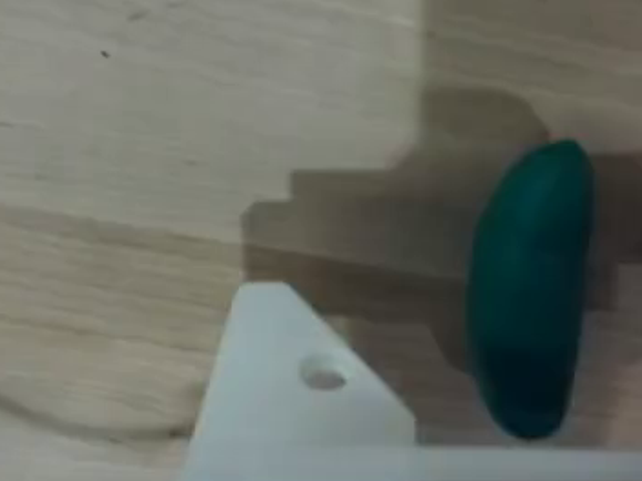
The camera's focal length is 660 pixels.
Q1. Less than 0.4 m from the camera: is that where point column 196, row 68 is?
[a] Yes
[b] No
A1. a

Q2. please estimate depth for point column 504, row 290
[a] 0.04 m
[b] 0.17 m
[c] 0.06 m
[d] 0.10 m
A2. b

Q3. Looking at this photo, what's the depth of point column 261, row 150?
[a] 0.32 m
[b] 0.18 m
A3. b

Q4. So how far away from us is point column 341, row 148 in this picture?
[a] 0.11 m
[b] 0.18 m
A4. b

